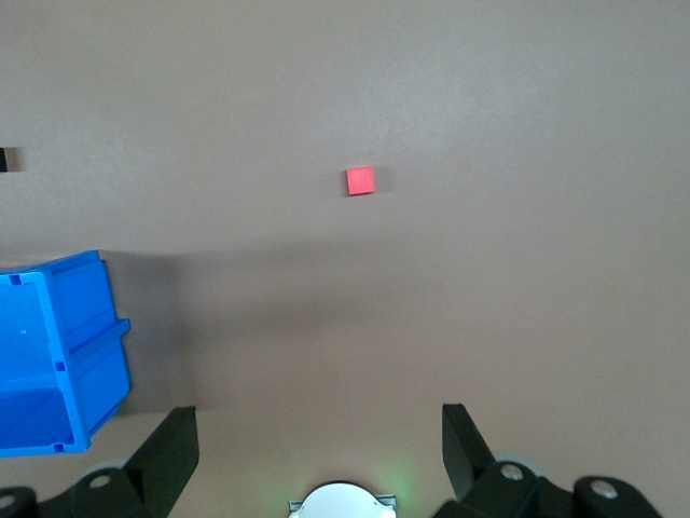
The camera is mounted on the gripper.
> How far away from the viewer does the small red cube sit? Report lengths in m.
Approx. 0.570 meters
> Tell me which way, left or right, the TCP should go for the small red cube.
Right
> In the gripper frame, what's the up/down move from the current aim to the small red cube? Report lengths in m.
Up: 0.125 meters
